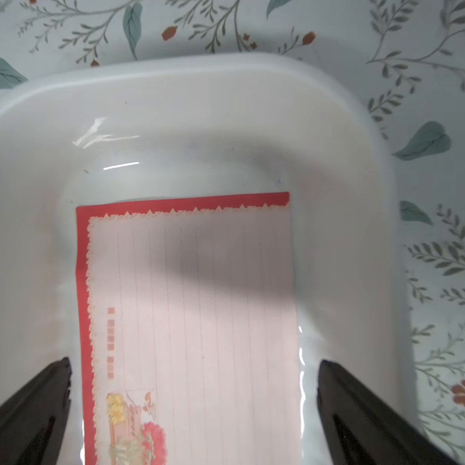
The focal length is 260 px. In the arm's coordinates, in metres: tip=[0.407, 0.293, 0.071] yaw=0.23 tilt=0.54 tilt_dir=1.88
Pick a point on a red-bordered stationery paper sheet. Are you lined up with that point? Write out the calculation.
Red-bordered stationery paper sheet: pixel (188, 328)
Going straight down, the gripper lands at: (203, 331)
Gap right in the image ≈ -0.008 m
Gap up in the image ≈ 0.002 m
Image right, in the arm's axes = (cos(yaw), sin(yaw)) = (cos(0.23), sin(0.23)) = (0.974, 0.228)
Image up, in the arm's axes = (-sin(yaw), cos(yaw)) = (-0.228, 0.974)
Move = gap right * image right + gap up * image up = -0.008 * (0.974, 0.228) + 0.002 * (-0.228, 0.974) = (-0.008, 0.000) m
Target = tip + move = (0.407, 0.293) + (-0.008, 0.000) = (0.399, 0.293) m
Distance to move = sqrt((-0.008)^2 + 0.000^2) = 0.008 m
Lined up (within 0.02 m)? 0.008 < 0.02, so yes
